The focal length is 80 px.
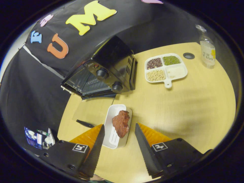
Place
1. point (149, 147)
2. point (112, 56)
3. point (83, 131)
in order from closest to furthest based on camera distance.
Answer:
point (149, 147) < point (112, 56) < point (83, 131)

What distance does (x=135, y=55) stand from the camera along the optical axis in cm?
47.4

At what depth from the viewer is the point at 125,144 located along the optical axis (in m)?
0.20

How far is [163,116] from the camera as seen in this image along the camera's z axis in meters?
0.20

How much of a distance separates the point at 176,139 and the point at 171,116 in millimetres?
137

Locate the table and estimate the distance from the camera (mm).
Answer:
[183, 106], 173 mm

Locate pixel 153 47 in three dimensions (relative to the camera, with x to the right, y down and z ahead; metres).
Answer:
(0.212, -0.344, 0.443)

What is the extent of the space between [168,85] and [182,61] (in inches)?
5.62

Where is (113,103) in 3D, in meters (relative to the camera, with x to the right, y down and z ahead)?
(-0.038, 0.057, 0.340)

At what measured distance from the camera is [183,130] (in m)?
0.14

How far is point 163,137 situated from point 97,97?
39.9cm

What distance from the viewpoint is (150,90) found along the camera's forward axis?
271 millimetres

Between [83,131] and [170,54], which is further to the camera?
[83,131]

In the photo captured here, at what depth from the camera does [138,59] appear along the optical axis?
421 mm

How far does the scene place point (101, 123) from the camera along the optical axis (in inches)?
12.11

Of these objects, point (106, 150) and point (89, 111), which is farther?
point (89, 111)

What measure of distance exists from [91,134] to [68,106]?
699 millimetres

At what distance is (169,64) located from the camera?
0.26 m
